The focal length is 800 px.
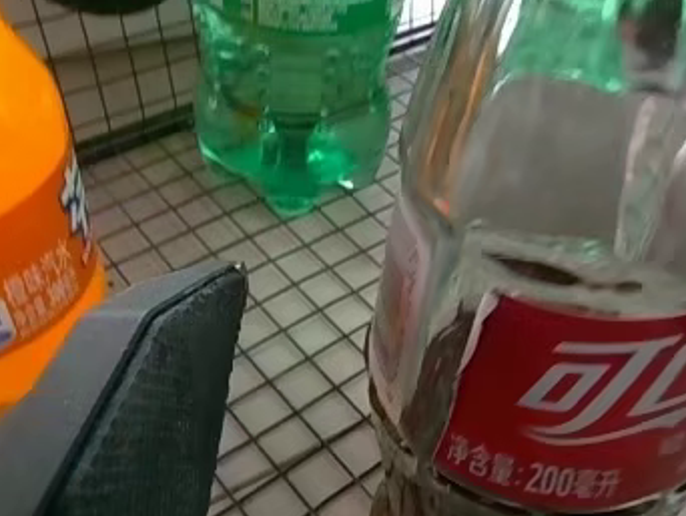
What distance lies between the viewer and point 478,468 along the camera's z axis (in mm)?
108

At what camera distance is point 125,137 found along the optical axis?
31.5 centimetres

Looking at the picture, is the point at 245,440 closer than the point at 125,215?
Yes

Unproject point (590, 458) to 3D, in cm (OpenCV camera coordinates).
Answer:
(3.2, 2.6, 10.0)

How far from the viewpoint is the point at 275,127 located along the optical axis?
0.884 feet

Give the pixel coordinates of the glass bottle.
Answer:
(578, 350)

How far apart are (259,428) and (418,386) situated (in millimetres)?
119

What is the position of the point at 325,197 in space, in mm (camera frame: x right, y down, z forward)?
(-5, -22, 290)

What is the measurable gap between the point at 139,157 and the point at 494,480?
0.231 meters

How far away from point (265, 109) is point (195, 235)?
4.9cm

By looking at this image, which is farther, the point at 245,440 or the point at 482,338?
the point at 245,440

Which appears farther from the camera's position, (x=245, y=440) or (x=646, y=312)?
(x=245, y=440)

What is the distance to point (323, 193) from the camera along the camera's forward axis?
289 mm

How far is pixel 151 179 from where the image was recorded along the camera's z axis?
0.982ft

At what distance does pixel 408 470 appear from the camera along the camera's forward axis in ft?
0.404

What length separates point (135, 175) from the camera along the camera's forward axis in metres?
0.301

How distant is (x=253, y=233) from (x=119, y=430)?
211 mm

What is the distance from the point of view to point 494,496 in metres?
0.110
